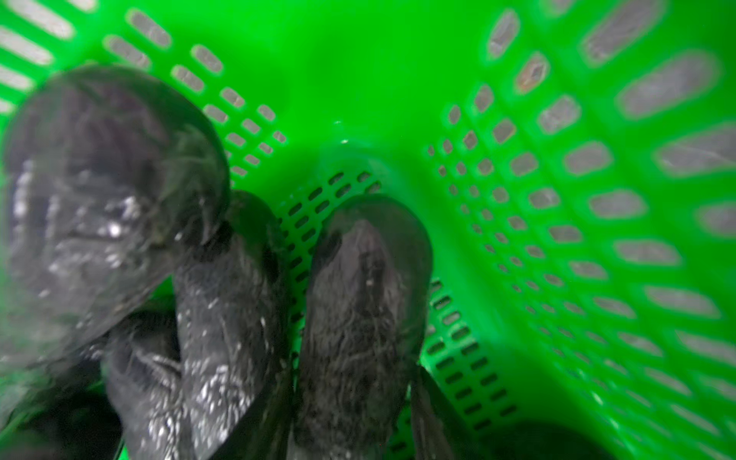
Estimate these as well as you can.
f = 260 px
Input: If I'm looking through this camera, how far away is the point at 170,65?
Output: I'd say 7.0 cm.
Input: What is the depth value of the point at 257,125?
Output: It's about 9.7 cm away.
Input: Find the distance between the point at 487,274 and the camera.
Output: Estimated at 9.6 cm.
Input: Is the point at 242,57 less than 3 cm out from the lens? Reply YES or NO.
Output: NO
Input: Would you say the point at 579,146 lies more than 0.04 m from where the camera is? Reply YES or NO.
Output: YES
